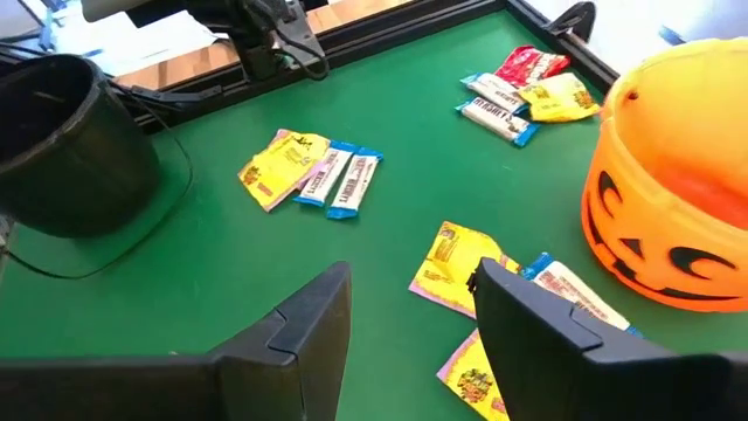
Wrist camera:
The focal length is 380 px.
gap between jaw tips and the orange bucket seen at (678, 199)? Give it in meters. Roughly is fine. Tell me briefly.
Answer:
The fingertips are 0.18 m from the orange bucket seen at (678, 199).
